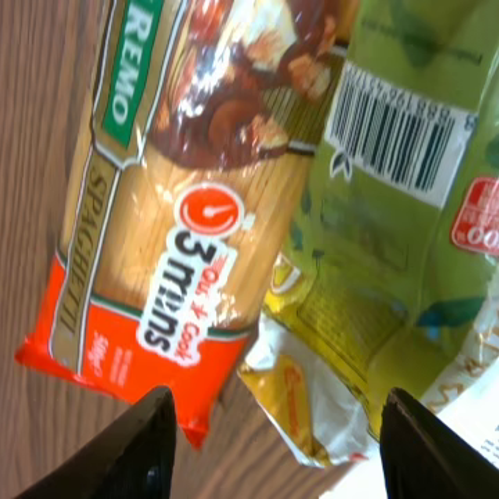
From the wrist cam's viewpoint, getting the tool on the green packet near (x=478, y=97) means going up.
Along where the gripper points, the separation between its tips and the green packet is 2 cm.
With the gripper as reference, the green packet sits to the right.
